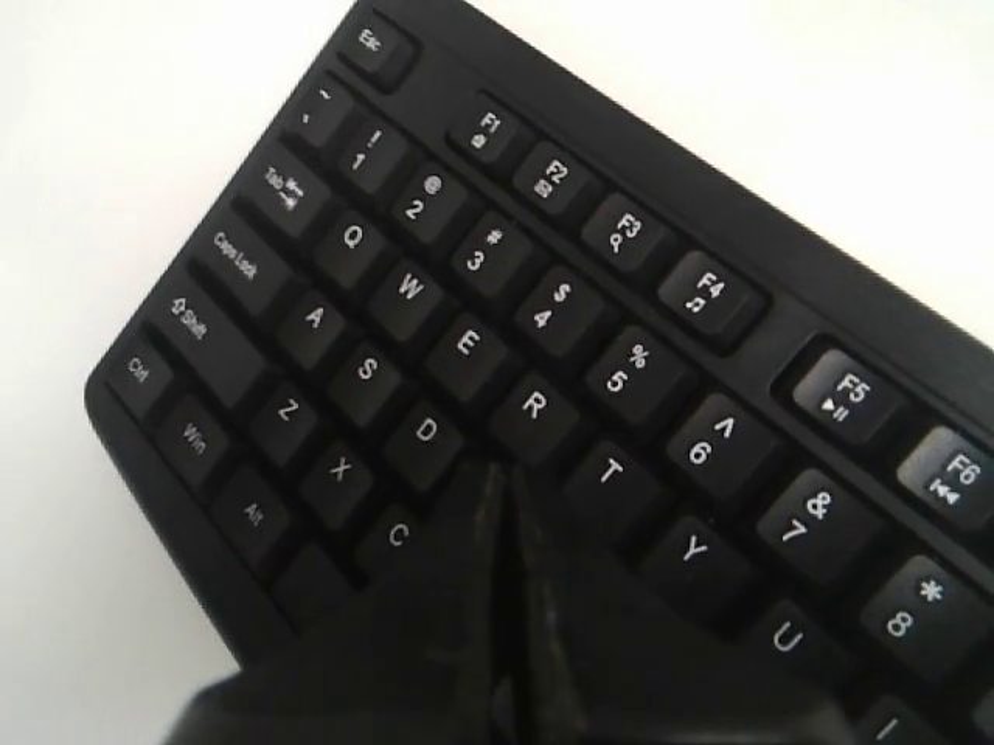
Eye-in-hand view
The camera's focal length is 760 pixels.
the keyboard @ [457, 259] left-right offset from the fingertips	left: 9 millimeters
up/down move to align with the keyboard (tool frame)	up: 34 millimeters
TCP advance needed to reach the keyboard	54 millimeters
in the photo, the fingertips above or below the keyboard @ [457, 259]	below
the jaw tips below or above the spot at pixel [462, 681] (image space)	above
